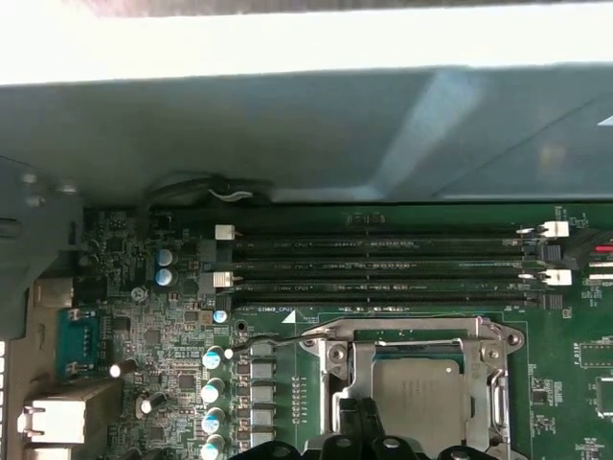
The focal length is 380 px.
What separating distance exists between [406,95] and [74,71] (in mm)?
57

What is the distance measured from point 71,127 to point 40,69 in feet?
0.195

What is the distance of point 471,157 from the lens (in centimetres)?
10.6

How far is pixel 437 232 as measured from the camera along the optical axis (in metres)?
0.177

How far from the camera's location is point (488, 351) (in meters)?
0.167

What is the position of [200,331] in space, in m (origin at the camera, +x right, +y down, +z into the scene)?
(-0.051, 0.046, 0.180)

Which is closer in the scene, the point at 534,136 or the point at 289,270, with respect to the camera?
the point at 534,136

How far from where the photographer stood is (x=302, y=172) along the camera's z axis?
14.2 centimetres

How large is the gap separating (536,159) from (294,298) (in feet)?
0.371

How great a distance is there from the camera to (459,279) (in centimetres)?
17.5

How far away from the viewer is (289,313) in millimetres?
179

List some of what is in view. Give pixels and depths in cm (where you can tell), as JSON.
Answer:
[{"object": "thin wire lever", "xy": [263, 339]}, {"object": "cpu", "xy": [419, 388], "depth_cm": 16.6}, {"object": "case wall", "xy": [288, 134], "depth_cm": 9.8}, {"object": "cover", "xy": [383, 325], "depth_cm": 17.5}]

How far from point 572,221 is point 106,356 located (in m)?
0.231

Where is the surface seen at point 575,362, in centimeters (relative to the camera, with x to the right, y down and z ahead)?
(12.3, 5.9, 17.2)

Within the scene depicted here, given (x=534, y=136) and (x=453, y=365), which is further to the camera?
(x=453, y=365)

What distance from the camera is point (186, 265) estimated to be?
0.182 m

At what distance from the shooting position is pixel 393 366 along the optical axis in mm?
167

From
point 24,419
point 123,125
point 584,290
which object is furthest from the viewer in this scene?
point 584,290
